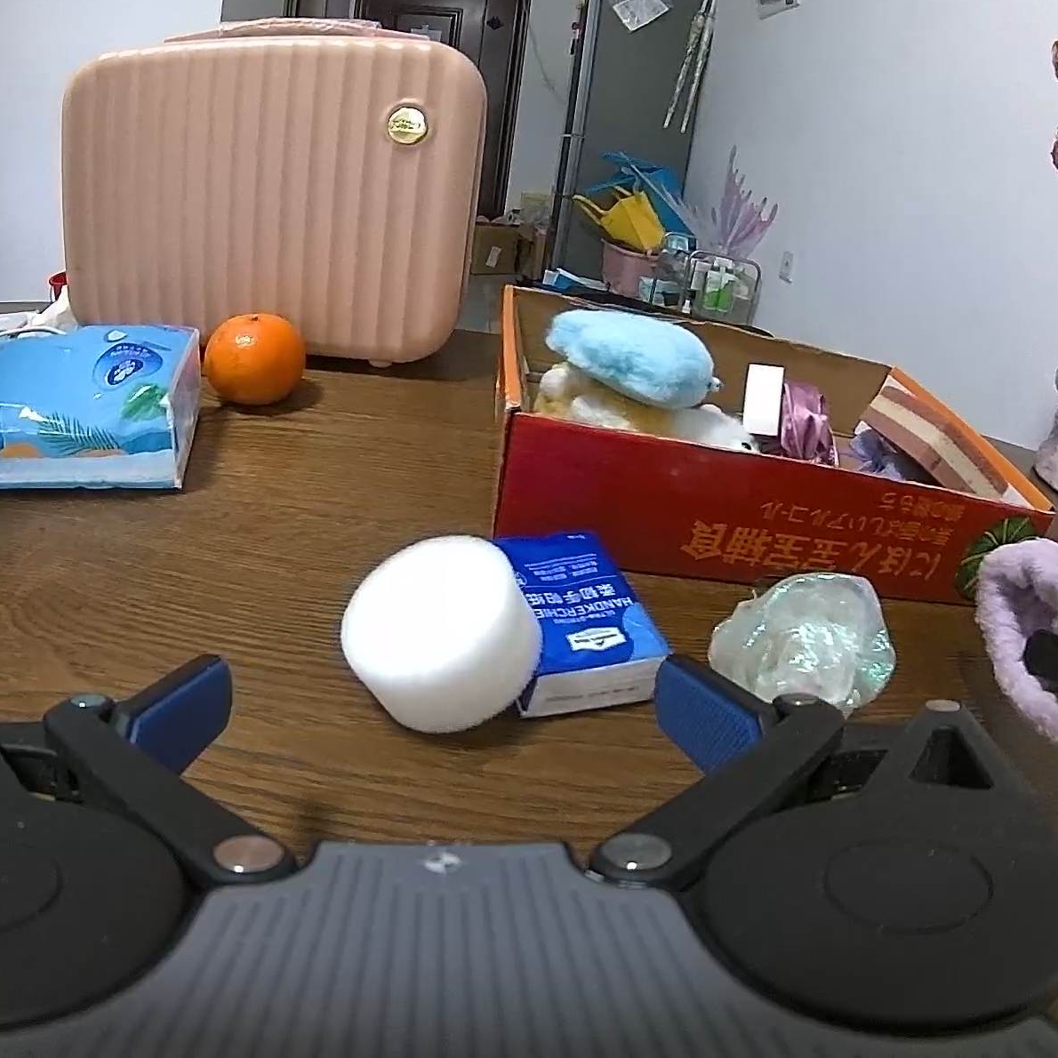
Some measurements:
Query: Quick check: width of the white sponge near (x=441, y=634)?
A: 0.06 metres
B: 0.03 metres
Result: A
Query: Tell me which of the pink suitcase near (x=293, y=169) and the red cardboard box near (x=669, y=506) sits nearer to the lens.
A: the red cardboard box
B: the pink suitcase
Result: A
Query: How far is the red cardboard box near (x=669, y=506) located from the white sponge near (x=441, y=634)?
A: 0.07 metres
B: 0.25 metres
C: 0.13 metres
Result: C
